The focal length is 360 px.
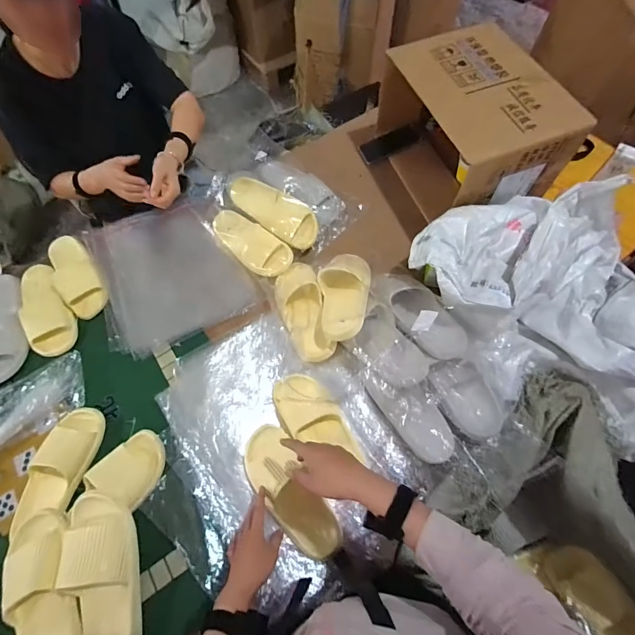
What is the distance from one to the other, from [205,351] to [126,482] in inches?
10.97

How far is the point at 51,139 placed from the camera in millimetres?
867

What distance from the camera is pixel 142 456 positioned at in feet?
2.279

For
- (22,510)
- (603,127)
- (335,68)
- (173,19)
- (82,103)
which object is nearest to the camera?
(22,510)

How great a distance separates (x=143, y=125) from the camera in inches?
35.44

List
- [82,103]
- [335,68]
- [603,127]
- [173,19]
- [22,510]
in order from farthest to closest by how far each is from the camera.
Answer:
[173,19], [335,68], [603,127], [82,103], [22,510]

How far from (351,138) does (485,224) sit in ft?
1.674

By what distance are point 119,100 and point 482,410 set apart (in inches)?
41.73

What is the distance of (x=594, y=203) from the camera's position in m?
0.635

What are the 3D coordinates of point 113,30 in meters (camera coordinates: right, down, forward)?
(-0.446, -0.627, 0.793)

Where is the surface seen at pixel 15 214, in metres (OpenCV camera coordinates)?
(-1.353, -0.460, 1.623)

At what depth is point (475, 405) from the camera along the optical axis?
677mm

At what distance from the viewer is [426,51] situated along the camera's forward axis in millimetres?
787

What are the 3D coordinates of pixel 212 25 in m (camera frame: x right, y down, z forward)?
(-0.499, -1.384, 1.719)

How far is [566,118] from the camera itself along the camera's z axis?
26.76 inches

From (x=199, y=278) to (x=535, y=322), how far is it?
75.6 centimetres

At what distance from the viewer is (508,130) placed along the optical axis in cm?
71.3

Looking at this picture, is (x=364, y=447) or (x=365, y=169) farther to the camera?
(x=365, y=169)

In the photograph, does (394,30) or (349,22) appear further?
(394,30)

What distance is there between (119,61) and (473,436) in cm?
110.6

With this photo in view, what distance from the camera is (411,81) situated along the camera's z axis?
29.68 inches

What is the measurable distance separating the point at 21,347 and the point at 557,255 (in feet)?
3.586

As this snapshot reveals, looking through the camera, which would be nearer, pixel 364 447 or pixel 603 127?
pixel 364 447
